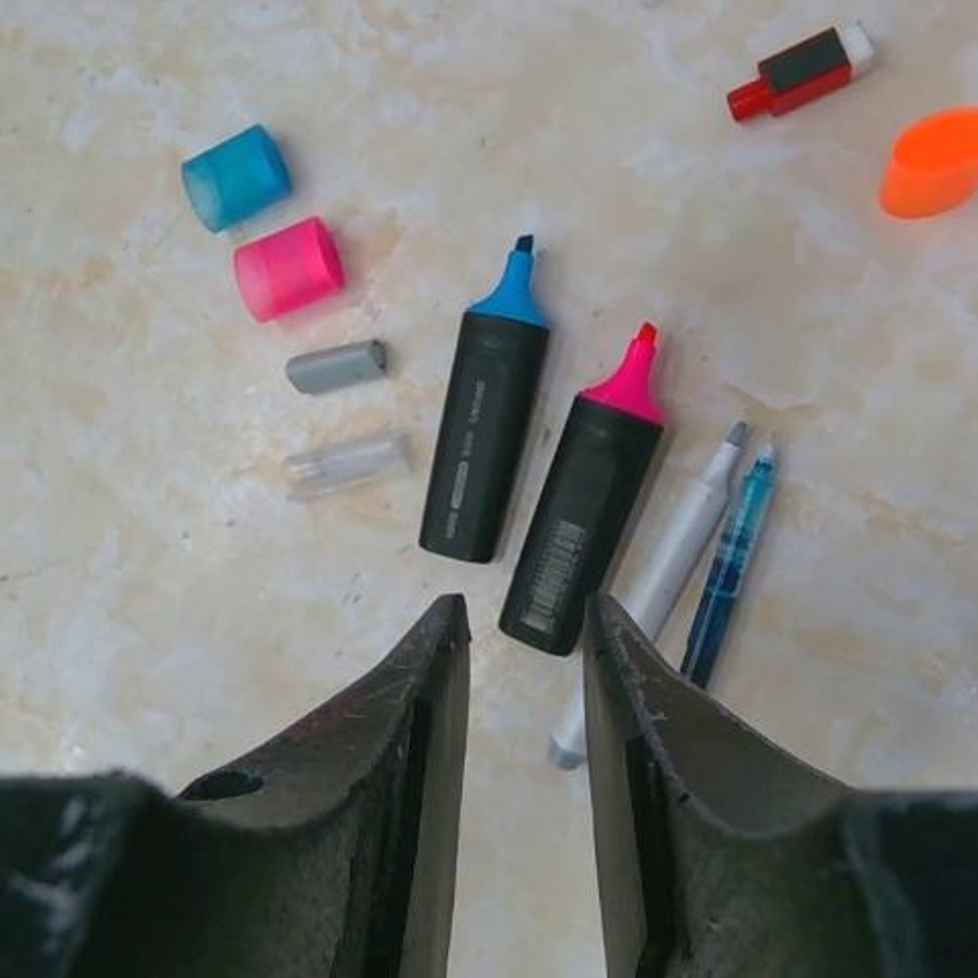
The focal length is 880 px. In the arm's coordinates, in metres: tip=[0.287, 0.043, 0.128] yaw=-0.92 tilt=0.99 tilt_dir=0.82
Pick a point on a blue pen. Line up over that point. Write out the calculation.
Blue pen: pixel (720, 591)
Going straight down, the gripper lands at: (632, 601)
Error right in the picture ≈ 0.026 m
Error up in the picture ≈ 0.003 m
Picture right, in the arm's axes = (cos(yaw), sin(yaw)) = (cos(-0.92), sin(-0.92)) = (0.606, -0.796)
Picture up, in the arm's axes = (-sin(yaw), cos(yaw)) = (0.796, 0.606)
Move = error right × picture right + error up × picture up = 0.026 × (0.606, -0.796) + 0.003 × (0.796, 0.606) = (0.018, -0.019) m
Target = tip + move = (0.287, 0.043) + (0.018, -0.019) = (0.305, 0.024) m
Distance to move = √(0.018² + (-0.019)²) = 0.026 m
Lined up to begin with (within 0.02 m)? 0.026 ≥ 0.02, so no
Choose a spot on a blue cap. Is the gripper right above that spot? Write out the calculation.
Blue cap: pixel (235, 174)
Going straight down, the gripper lands at: (632, 601)
Error right in the picture ≈ -0.129 m
Error up in the picture ≈ 0.139 m
Picture right, in the arm's axes = (cos(yaw), sin(yaw)) = (cos(-0.92), sin(-0.92)) = (0.606, -0.796)
Picture up, in the arm's axes = (-sin(yaw), cos(yaw)) = (0.796, 0.606)
Move = error right × picture right + error up × picture up = -0.129 × (0.606, -0.796) + 0.139 × (0.796, 0.606) = (0.032, 0.187) m
Target = tip + move = (0.287, 0.043) + (0.032, 0.187) = (0.319, 0.230) m
Distance to move = √(0.032² + 0.187²) = 0.190 m
Lined up (within 0.02 m)? 0.190 ≥ 0.02, so no
